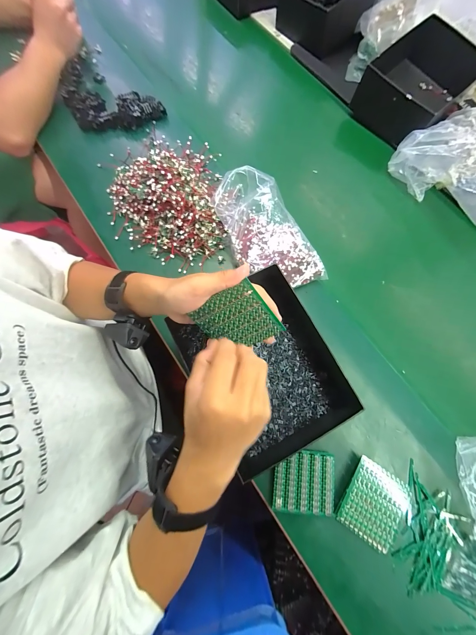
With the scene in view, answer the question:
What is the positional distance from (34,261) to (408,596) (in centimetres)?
65.9

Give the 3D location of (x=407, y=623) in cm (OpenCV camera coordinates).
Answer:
(22.8, 41.2, 32.6)

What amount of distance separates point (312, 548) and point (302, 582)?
40.4cm

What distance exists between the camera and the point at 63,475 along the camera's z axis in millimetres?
242

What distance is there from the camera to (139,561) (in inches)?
10.80

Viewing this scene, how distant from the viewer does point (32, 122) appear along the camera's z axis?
0.518 metres

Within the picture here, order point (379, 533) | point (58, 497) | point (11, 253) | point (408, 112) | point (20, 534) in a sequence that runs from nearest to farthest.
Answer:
point (20, 534) → point (58, 497) → point (11, 253) → point (379, 533) → point (408, 112)

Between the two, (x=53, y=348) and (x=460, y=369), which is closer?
(x=53, y=348)

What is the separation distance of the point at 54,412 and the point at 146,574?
8.10 inches

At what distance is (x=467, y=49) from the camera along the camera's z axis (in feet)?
1.826

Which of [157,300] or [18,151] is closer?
[157,300]

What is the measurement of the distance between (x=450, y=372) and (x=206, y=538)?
0.721 metres

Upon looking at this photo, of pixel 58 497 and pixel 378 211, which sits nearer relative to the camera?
pixel 58 497

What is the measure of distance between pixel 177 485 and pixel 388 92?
810 millimetres

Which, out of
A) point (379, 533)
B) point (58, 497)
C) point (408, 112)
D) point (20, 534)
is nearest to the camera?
point (20, 534)

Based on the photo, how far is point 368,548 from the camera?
0.347 meters

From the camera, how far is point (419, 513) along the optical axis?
36.2cm

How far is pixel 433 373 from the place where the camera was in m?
0.576

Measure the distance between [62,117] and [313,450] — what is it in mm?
852

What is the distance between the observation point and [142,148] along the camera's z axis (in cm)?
54.0

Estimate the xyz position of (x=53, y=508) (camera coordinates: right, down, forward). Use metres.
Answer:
(-0.172, 0.178, 0.227)

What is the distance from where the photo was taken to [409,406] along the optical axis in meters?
0.410

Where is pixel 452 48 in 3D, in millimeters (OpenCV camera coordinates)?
(500, -626, 566)
